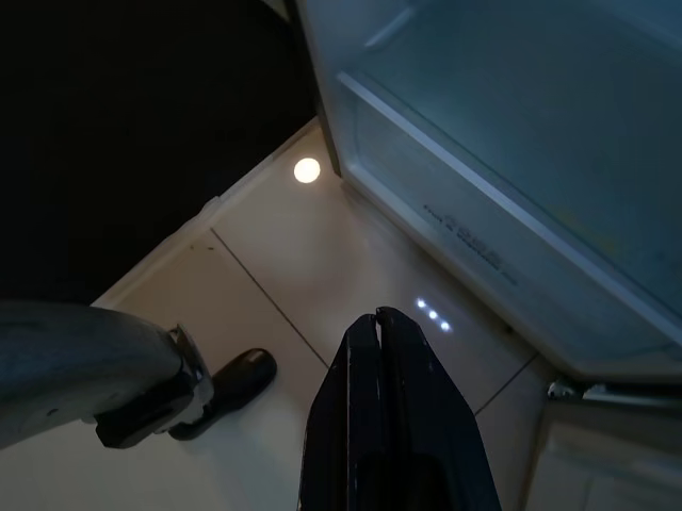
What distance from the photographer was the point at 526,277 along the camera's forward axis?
1.688ft

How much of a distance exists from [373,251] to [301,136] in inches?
10.85

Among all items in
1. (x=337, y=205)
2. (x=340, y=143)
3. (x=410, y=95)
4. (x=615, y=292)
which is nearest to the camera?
(x=615, y=292)

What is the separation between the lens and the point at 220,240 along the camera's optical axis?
2.601ft

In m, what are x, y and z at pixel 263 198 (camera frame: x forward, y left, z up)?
(0.803, 0.145, 0.096)

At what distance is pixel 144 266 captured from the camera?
0.795 meters

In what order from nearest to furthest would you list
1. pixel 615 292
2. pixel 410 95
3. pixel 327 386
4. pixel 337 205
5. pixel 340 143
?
pixel 327 386 < pixel 615 292 < pixel 410 95 < pixel 340 143 < pixel 337 205

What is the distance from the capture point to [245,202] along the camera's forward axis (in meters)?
0.804

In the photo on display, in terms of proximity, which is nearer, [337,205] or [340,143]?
[340,143]

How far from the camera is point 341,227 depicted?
76.3 cm

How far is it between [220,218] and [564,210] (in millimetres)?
590

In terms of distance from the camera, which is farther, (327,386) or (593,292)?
(593,292)

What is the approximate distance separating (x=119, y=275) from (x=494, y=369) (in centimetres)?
67.6

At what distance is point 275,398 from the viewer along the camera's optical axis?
69.4 cm

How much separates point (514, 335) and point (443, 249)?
17.8 cm

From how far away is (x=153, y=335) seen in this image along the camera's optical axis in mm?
328

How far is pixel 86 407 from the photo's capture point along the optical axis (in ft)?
0.932

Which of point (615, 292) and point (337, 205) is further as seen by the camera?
point (337, 205)

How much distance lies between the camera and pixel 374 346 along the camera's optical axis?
90 mm

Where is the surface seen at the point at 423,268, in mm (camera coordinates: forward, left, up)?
(716, -139, -33)

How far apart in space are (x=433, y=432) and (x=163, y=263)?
2.634 ft

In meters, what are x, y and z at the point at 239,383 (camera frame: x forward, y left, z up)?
(0.676, 0.162, -0.215)

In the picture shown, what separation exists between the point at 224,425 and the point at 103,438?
389mm
